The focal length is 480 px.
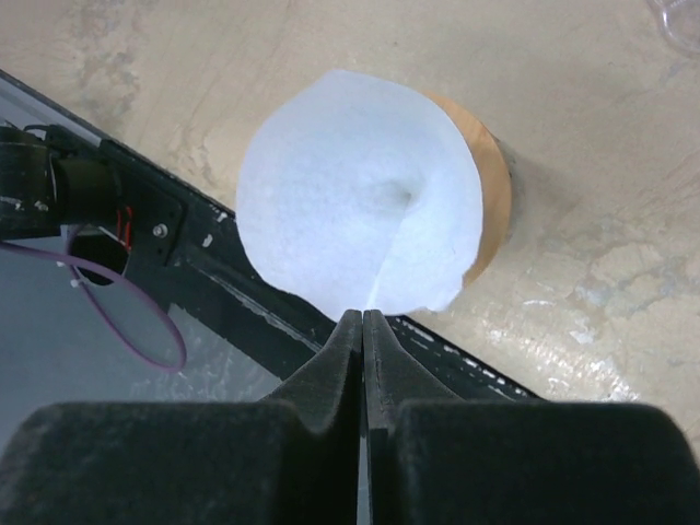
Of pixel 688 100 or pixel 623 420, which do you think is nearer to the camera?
pixel 623 420

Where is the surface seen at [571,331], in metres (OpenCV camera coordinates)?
(0.160, 0.050, 0.335)

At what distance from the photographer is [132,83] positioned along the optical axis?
47.4 cm

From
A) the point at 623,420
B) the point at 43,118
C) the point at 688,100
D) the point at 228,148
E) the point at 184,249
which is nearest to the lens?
the point at 623,420

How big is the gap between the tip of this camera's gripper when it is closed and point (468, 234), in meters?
0.065

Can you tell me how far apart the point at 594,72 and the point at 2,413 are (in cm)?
76.6

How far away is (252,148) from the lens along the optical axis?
21.6 centimetres

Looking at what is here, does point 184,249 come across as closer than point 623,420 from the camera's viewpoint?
No

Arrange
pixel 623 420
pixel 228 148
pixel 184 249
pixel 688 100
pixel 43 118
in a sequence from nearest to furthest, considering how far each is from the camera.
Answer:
pixel 623 420 → pixel 688 100 → pixel 228 148 → pixel 184 249 → pixel 43 118

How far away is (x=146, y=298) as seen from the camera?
485mm

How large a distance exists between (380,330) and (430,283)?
80mm

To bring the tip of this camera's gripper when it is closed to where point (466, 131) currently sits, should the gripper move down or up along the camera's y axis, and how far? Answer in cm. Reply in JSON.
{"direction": "up", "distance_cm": 8.5}

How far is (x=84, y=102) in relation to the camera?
0.505 metres

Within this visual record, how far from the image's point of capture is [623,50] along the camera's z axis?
300 millimetres

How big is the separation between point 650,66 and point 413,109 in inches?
8.12

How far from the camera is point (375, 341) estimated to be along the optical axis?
0.367 ft

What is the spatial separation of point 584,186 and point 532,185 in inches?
1.36

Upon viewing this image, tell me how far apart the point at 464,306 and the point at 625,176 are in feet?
0.470

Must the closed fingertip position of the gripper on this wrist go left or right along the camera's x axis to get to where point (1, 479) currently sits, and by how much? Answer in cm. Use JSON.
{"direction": "left", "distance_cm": 2.7}

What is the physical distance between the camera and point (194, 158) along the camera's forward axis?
1.494 ft

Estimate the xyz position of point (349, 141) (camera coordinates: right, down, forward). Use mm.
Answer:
(0, -57, 224)

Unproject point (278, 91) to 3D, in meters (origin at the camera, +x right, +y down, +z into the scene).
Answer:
(-0.061, -0.146, 0.409)

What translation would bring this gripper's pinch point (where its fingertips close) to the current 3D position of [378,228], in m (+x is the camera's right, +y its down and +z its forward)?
(0.012, -0.036, 0.106)

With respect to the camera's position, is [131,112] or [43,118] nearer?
[131,112]

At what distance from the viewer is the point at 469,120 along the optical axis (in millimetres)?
244

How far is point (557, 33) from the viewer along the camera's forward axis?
0.315m

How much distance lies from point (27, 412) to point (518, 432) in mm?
731
